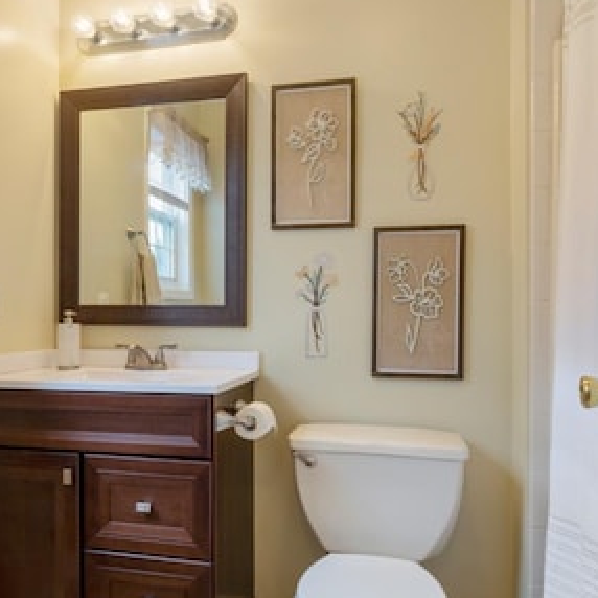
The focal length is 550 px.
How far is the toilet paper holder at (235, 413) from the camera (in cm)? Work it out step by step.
Edge pixels: (214, 419), (257, 419)
Real size ≈ 12.9 cm
Size in pixels = 257 − 214 = 43 px
Depth = focal length × real size ÷ size in pixels = 550 × 12.9 ÷ 43 = 165.0 cm
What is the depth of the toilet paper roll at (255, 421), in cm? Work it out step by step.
Edge pixels: (235, 424), (277, 424)
Real size ≈ 12.7 cm
Size in pixels = 277 − 235 = 42 px
Depth = focal length × real size ÷ size in pixels = 550 × 12.7 ÷ 42 = 166.3 cm
